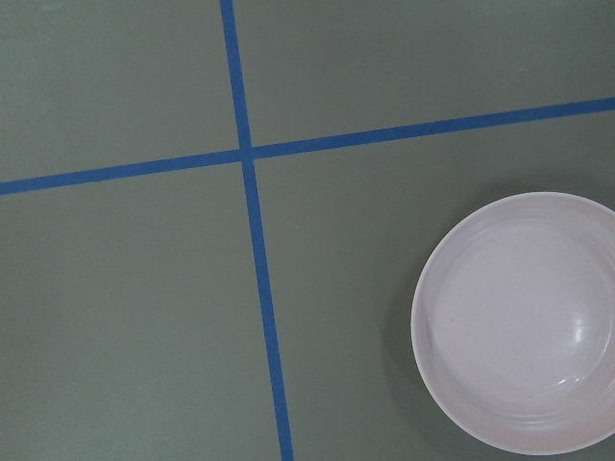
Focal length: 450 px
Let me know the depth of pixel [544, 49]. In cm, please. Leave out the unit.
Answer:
36.0
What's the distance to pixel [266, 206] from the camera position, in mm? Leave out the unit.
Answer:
367
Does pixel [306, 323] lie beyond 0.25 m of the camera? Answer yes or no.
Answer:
yes
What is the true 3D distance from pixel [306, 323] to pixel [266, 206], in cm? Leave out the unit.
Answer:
10.2
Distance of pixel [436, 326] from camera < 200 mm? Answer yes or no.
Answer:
no
